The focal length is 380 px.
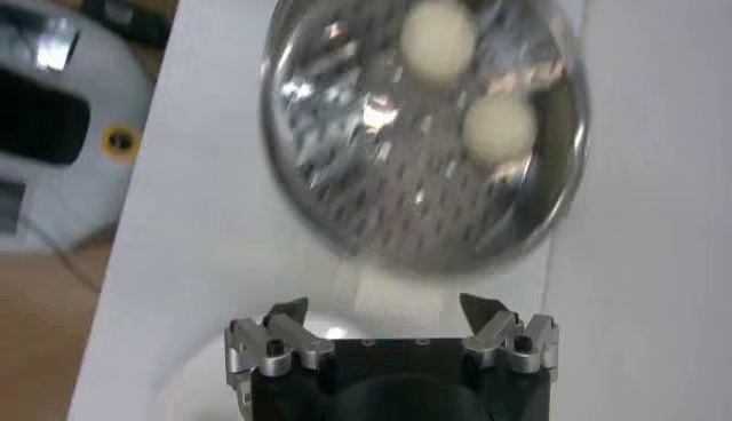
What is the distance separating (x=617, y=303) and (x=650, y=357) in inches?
4.48

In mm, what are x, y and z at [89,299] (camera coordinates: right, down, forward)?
(-788, 230, 1054)

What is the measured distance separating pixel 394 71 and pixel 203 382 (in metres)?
0.402

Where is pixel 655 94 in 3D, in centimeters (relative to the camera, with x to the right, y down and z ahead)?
(49.9, -21.4, 64.7)

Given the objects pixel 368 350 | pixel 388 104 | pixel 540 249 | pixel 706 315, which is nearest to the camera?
pixel 368 350

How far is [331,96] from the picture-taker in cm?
35.2

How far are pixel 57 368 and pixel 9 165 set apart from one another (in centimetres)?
57.4

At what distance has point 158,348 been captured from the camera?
0.434 m

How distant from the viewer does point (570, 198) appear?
33.9 centimetres

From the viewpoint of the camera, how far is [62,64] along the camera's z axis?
860 mm

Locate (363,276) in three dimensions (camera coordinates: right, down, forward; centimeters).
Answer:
(-0.4, 4.7, 30.0)

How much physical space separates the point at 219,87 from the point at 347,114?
0.212 m

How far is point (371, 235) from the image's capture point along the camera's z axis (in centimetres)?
35.5

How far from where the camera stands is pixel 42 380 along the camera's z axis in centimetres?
102.1

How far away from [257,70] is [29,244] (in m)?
0.790

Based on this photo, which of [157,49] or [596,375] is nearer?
[596,375]

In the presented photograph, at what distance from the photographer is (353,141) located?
35.6cm

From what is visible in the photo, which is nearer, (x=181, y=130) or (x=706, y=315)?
(x=181, y=130)

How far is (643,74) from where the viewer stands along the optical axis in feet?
2.114

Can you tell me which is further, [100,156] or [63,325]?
[63,325]

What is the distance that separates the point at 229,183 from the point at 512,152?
0.329m

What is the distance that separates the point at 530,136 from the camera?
37.0cm

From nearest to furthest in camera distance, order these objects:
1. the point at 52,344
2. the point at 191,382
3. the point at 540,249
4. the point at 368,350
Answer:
the point at 368,350 → the point at 191,382 → the point at 540,249 → the point at 52,344
